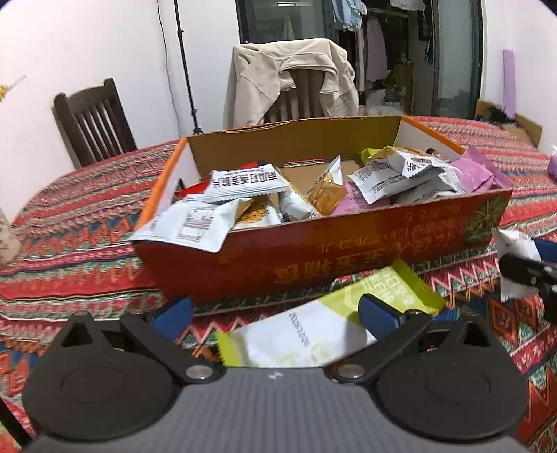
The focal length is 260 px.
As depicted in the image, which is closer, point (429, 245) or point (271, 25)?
point (429, 245)

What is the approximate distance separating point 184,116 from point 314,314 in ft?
5.681

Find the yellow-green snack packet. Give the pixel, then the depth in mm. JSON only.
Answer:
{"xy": [324, 328], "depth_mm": 148}

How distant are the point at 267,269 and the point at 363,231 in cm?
6.9

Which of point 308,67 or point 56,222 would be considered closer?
point 56,222

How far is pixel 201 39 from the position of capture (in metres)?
1.294

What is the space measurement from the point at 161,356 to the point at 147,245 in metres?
0.099

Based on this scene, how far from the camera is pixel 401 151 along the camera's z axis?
0.202 metres

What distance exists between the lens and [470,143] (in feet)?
1.443

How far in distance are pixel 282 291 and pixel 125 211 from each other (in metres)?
0.264

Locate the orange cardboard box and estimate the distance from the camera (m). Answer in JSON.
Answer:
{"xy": [313, 251], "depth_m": 0.170}

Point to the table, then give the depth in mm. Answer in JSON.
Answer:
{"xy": [70, 223], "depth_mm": 321}

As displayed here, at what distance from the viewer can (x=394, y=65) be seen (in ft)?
9.491

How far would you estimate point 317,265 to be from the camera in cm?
18.1

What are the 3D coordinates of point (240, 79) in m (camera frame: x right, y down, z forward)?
(-0.149, -0.628, 0.937)

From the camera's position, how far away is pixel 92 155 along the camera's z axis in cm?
66.3

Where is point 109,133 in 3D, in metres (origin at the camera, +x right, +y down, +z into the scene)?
(-0.638, -0.375, 0.796)

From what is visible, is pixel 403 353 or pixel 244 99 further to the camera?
pixel 244 99

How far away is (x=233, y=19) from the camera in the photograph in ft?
4.269

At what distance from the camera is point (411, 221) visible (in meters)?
0.167
